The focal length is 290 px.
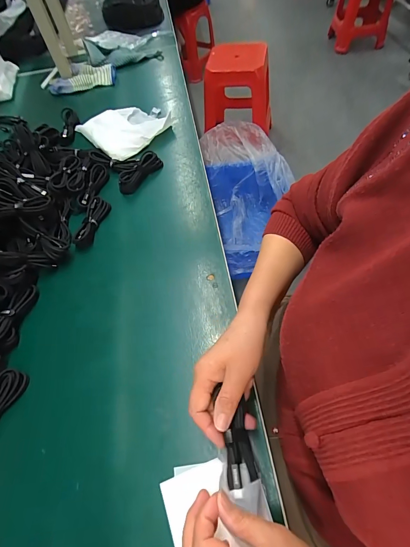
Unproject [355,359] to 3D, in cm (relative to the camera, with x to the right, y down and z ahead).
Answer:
(10.9, 6.2, 21.1)

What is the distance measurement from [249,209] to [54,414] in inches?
53.59

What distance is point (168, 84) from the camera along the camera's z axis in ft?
2.763

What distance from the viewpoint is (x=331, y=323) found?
0.746 feet

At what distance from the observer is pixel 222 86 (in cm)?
170.6

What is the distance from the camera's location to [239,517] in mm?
244

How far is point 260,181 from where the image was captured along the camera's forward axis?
1478 millimetres

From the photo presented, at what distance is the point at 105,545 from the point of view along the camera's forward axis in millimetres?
303

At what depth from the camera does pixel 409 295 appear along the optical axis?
186 mm

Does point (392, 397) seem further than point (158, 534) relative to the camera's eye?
No

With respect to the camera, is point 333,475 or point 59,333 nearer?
point 333,475

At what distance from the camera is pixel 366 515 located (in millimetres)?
187

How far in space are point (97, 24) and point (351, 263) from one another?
1171 millimetres

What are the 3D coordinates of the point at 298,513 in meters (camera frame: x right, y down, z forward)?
(0.117, 0.299, 0.363)

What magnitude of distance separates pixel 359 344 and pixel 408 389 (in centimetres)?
3.9

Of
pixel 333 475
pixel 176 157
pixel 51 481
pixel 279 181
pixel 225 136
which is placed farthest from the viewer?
pixel 225 136

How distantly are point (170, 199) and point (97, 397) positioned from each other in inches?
14.55

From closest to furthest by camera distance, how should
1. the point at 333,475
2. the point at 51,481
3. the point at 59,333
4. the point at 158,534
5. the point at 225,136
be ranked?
1. the point at 333,475
2. the point at 158,534
3. the point at 51,481
4. the point at 59,333
5. the point at 225,136

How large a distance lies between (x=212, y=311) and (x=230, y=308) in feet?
0.087

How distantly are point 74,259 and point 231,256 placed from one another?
27.88 inches

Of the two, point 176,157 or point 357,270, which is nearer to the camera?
point 357,270

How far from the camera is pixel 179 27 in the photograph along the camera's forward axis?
2.049 m

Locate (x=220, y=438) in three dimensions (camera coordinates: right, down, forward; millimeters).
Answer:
(15, 165, 291)
